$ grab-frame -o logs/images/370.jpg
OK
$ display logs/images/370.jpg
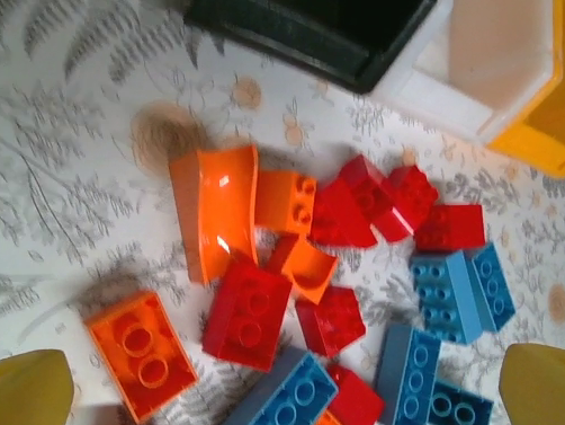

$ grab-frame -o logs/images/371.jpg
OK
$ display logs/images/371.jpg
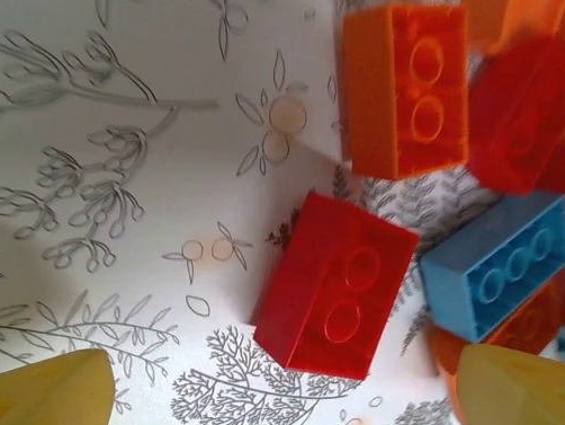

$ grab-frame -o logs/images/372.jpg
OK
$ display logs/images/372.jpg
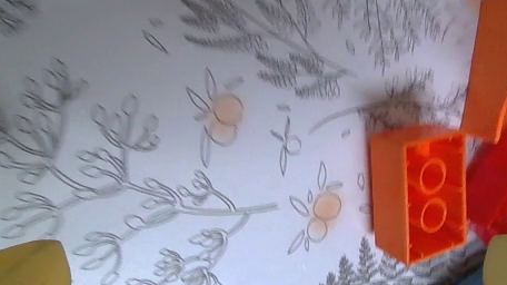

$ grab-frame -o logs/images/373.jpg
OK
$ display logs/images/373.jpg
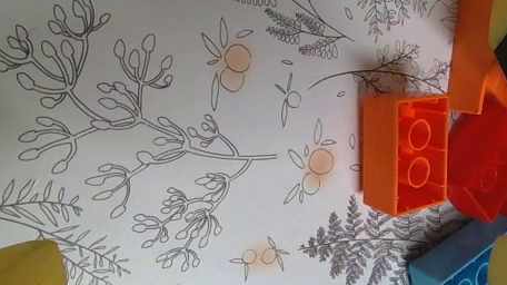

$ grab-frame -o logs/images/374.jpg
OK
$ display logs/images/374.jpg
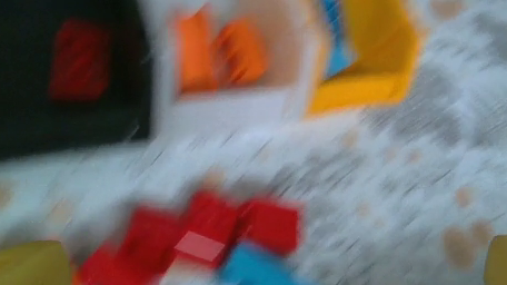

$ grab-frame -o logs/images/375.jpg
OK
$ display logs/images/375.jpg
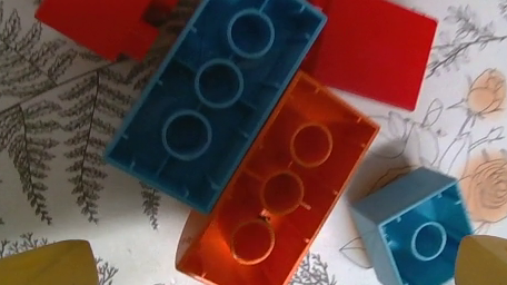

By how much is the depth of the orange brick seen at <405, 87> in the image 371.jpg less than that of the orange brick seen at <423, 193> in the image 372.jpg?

1.7 inches

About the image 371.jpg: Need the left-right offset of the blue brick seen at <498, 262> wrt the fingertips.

Right 3.2 inches

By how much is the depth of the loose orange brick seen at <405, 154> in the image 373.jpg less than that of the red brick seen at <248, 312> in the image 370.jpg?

1.5 inches

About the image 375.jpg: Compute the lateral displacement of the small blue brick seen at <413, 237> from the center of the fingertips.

Right 1.7 inches

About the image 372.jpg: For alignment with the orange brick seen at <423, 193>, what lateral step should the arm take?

Right 2.3 inches

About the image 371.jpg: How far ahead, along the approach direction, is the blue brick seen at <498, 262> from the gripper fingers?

2.7 inches

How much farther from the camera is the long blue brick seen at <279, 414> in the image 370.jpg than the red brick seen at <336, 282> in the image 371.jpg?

4.4 inches

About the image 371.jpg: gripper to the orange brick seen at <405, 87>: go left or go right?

Right

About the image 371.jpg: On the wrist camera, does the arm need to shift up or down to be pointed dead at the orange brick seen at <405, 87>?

Up

